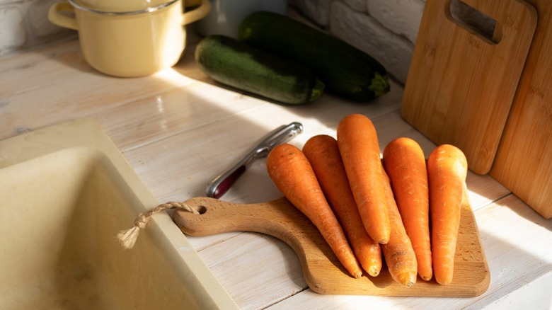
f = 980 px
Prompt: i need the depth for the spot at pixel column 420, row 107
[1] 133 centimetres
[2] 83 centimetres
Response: [1] 133 centimetres

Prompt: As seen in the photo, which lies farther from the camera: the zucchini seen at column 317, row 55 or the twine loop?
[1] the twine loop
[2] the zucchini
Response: [2] the zucchini

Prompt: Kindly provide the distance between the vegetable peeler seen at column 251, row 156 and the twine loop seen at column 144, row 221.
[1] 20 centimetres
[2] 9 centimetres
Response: [1] 20 centimetres

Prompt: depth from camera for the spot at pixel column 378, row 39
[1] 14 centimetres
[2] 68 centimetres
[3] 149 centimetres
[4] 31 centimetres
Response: [3] 149 centimetres

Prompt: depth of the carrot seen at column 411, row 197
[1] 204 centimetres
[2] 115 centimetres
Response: [2] 115 centimetres

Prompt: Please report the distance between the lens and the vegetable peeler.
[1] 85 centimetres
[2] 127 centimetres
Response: [2] 127 centimetres

